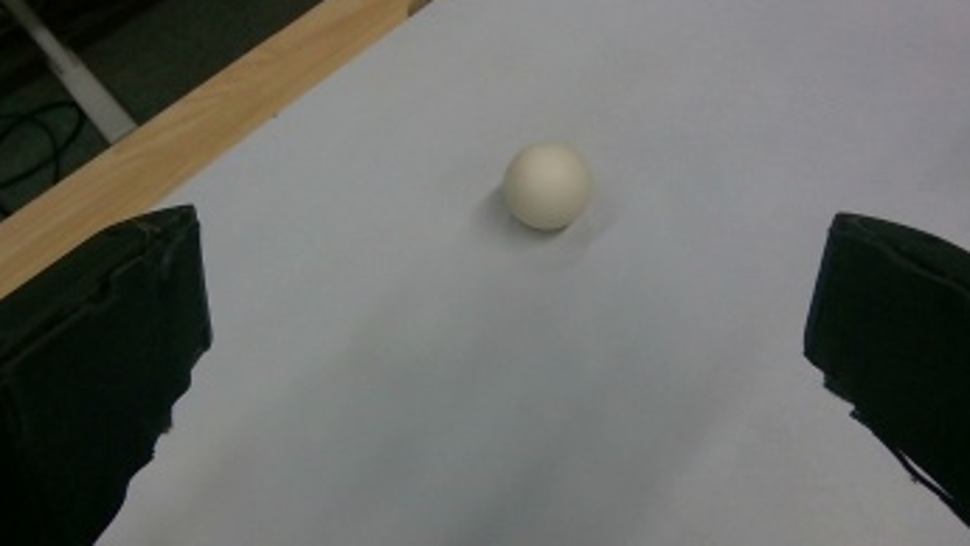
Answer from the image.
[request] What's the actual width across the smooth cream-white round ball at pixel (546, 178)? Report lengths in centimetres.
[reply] 3.9 cm or so.
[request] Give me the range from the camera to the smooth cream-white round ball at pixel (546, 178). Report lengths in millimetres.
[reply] Roughly 266 mm from the viewpoint.
